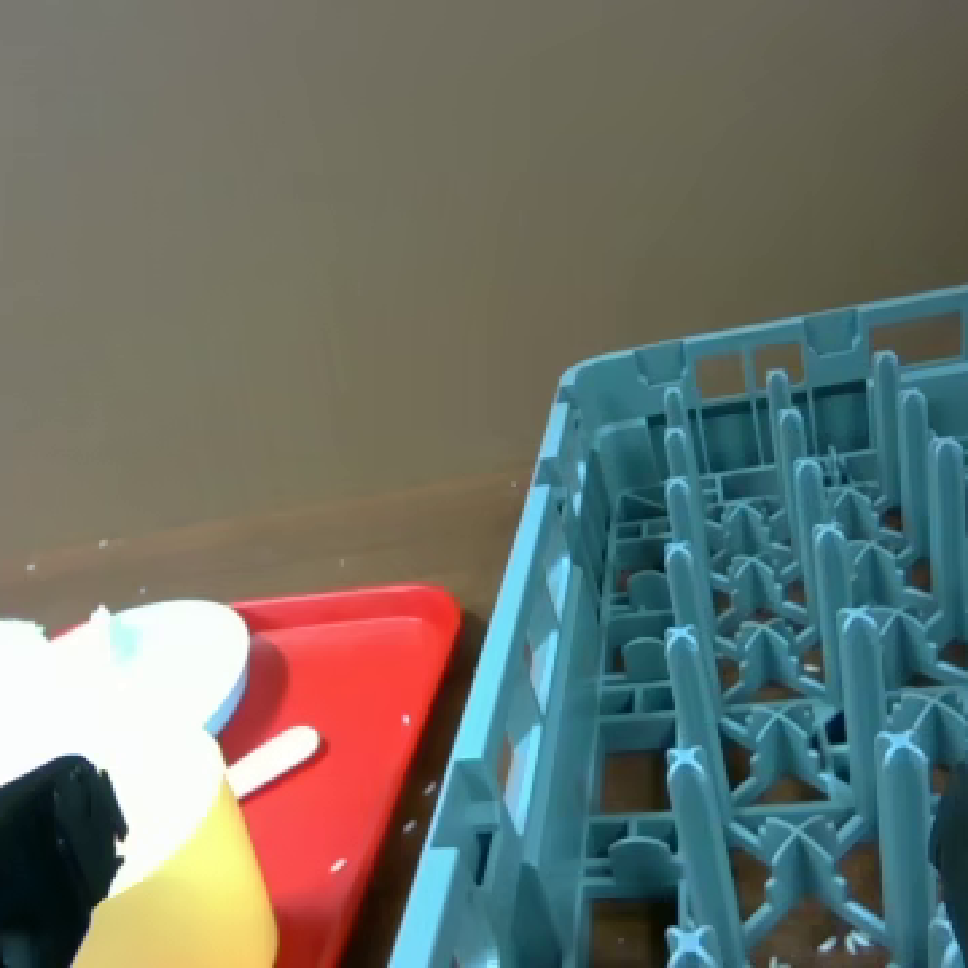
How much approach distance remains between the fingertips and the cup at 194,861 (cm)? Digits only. 11.1
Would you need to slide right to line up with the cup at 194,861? no
